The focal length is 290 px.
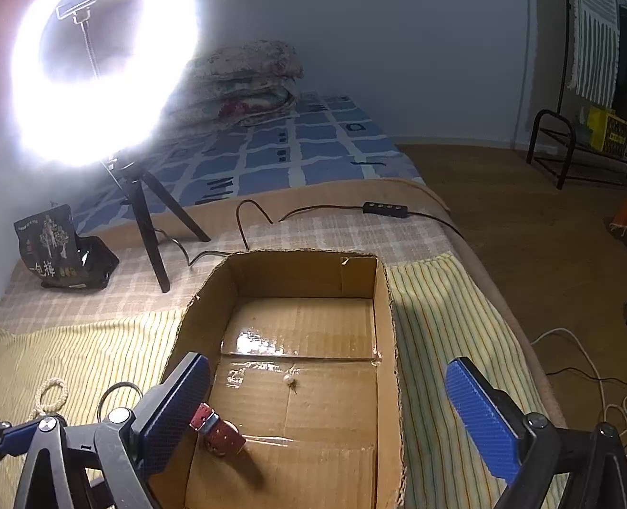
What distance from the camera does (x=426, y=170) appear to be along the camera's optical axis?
4.381ft

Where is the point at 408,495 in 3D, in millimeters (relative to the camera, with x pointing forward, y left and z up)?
(161, -72, -186)

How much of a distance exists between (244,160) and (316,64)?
37.79 inches

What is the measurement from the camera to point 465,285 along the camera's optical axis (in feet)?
1.01

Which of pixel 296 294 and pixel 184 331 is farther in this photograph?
pixel 296 294

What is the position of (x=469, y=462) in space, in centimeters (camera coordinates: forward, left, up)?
(17.0, -12.7, -16.9)

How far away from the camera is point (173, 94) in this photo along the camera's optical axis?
88.3cm

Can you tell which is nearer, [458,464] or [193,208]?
[458,464]

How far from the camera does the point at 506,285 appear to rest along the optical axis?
2.441ft

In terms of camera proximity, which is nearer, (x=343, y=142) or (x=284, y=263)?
(x=284, y=263)

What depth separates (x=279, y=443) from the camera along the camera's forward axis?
0.20m

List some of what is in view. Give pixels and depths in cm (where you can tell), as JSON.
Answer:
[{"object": "ring light", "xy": [104, 57]}, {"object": "watch", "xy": [220, 435], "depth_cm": 16.9}]

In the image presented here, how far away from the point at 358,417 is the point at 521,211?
3.998 feet

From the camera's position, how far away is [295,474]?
0.18m

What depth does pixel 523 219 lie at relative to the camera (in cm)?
97.8

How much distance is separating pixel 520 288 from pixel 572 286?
9.26 inches

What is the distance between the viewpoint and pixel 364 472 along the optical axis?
0.18 m

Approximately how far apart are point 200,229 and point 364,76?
1.38 metres
